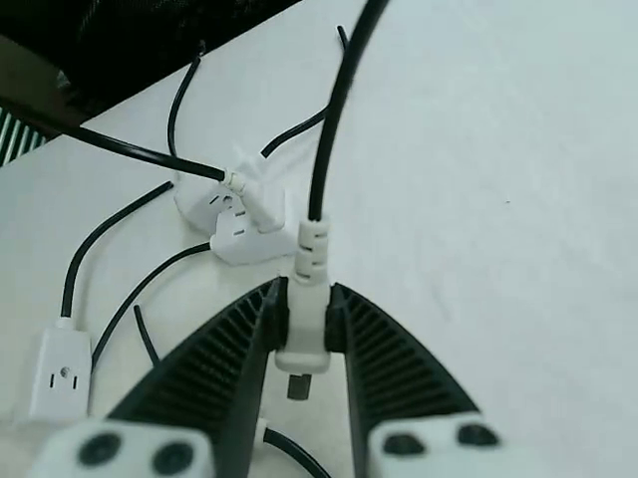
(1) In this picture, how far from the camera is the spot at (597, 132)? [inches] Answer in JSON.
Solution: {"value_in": 7.8}
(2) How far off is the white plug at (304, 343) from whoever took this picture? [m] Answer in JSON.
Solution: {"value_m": 0.133}
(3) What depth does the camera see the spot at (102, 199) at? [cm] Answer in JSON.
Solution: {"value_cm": 32.8}
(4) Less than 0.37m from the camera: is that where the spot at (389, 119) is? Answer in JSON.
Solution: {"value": true}
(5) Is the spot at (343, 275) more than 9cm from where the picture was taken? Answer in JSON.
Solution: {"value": true}
